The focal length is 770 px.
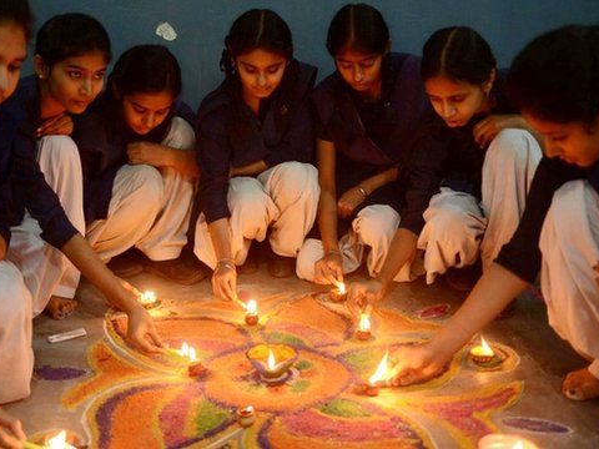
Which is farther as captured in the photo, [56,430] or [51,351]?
[51,351]

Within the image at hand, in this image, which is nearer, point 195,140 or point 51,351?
point 51,351

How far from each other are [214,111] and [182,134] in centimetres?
23

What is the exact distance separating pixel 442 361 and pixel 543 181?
70 cm

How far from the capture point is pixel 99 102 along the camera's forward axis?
3.70 metres

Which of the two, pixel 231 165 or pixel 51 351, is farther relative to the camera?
pixel 231 165

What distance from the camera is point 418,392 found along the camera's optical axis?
269 cm

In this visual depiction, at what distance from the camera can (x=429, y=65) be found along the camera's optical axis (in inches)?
121

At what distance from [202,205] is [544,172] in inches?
65.0

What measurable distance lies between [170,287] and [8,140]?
1206 millimetres

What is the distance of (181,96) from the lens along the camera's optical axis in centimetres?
448

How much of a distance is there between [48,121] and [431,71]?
1.66 metres

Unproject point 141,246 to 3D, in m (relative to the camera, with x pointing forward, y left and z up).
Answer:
(3.79, 0.78, -0.11)

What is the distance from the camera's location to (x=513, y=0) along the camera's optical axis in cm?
448

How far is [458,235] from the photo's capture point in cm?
333

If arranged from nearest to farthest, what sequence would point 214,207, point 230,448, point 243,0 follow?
point 230,448, point 214,207, point 243,0

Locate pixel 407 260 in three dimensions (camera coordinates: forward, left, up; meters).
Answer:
(3.49, -0.48, -0.16)

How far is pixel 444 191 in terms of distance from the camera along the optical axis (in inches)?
137

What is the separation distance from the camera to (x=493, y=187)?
330 cm

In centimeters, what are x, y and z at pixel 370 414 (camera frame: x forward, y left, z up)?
(254, -23, -62)

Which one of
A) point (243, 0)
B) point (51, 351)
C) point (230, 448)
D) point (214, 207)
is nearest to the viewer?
point (230, 448)

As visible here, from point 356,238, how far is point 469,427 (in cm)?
143

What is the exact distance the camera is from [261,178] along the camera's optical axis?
12.7 ft
